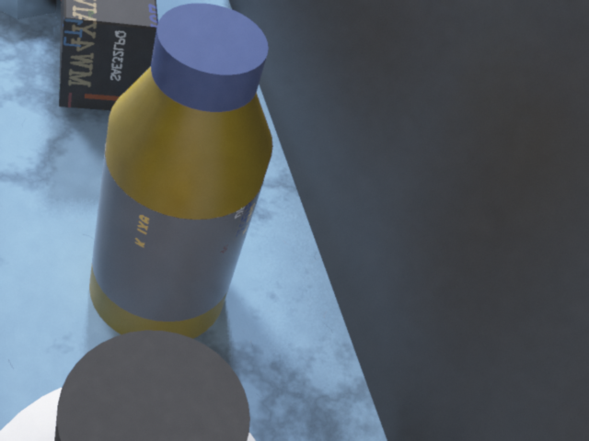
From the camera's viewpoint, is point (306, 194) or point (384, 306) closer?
point (384, 306)

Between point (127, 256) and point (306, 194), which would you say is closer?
point (127, 256)

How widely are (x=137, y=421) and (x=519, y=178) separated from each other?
124 millimetres

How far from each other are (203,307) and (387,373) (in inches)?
2.61

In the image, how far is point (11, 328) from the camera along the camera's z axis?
284mm

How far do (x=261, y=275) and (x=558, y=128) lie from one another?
0.152 meters

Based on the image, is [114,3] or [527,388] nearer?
[527,388]

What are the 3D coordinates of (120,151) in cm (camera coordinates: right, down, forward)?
(-4.9, -2.0, 23.8)

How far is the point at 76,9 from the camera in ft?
1.075

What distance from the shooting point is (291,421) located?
28.7 cm

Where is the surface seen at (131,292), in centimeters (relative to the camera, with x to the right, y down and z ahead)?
(-5.3, 2.3, 27.3)

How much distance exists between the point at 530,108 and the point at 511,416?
80 millimetres

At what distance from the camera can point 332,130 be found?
0.321 metres

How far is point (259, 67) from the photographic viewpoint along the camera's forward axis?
0.734ft

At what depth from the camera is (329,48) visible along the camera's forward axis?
321mm

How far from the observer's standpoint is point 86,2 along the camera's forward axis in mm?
332

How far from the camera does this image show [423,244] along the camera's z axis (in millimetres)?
261

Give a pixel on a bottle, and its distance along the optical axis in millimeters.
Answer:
(181, 175), 233 millimeters
